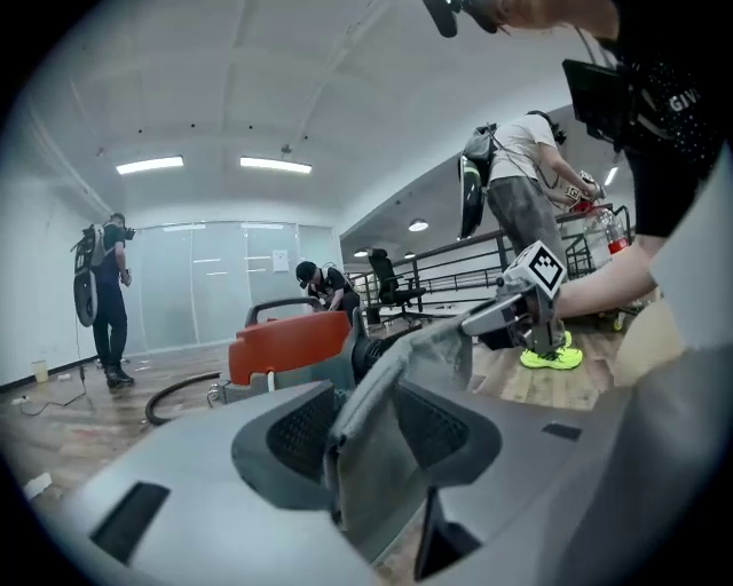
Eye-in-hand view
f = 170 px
Prompt: How far do you reckon the point at 338,148 is from the point at 351,200? [cm]
Response: 125 centimeters

Prompt: How far back from the lens is the point at 338,148? [cm]
Response: 312 centimeters

Prompt: Please tell me the depth of the point at 262,145 as seen from the camera. [cm]
Response: 252 centimeters

Prompt: In this photo, does the point at 226,213 lie less than 200 centimeters from the point the shot was taken from? Yes or no?
Response: no

Prompt: The point at 351,200 is it farther from camera than the point at 434,317? Yes or no?
Response: yes

Prompt: Give the depth of the point at 361,264 relative to the camera. [cm]
Response: 714 centimeters

